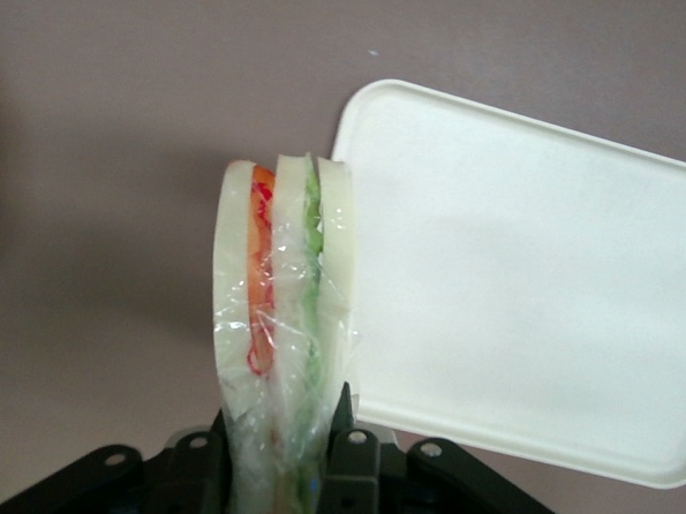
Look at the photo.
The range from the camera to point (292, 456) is 12 cm.
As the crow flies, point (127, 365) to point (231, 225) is 31 cm.
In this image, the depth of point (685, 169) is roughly 32 cm.
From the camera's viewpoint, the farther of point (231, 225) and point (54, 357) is point (54, 357).
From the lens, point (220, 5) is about 30 cm away.
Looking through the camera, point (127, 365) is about 38 cm away.
